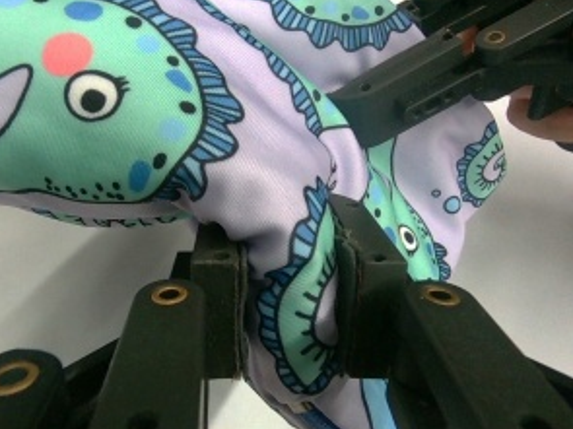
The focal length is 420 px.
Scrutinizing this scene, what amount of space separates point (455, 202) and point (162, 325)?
0.120 metres

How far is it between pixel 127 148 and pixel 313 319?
46mm

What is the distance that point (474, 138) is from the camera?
154mm

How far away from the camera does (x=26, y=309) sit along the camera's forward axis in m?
0.189

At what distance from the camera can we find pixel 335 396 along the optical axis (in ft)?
0.286

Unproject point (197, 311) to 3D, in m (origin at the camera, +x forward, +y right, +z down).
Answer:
(0.064, -0.014, 0.015)

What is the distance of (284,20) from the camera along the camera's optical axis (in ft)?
0.348

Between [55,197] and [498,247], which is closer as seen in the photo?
[55,197]

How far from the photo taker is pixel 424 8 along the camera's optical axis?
154 mm

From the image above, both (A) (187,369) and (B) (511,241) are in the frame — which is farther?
(B) (511,241)

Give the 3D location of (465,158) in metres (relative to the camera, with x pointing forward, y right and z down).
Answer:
(0.155, 0.062, -0.020)

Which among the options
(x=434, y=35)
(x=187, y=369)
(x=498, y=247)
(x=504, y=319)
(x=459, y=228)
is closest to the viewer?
(x=187, y=369)

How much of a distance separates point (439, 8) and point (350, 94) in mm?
59

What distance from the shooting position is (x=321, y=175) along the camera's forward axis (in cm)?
8.7

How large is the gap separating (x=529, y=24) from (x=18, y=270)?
22.8cm

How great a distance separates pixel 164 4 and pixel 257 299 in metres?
0.059

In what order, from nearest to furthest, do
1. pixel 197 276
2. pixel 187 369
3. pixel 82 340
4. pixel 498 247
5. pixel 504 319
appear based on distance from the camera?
1. pixel 187 369
2. pixel 197 276
3. pixel 82 340
4. pixel 504 319
5. pixel 498 247

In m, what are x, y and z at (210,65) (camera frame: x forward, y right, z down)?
(0.077, -0.014, -0.028)

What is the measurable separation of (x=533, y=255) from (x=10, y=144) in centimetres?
32.9

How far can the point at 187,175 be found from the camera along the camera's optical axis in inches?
2.83

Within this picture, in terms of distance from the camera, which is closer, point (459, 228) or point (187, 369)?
point (187, 369)

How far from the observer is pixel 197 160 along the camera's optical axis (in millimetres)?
72

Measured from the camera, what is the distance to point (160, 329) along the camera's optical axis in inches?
2.35
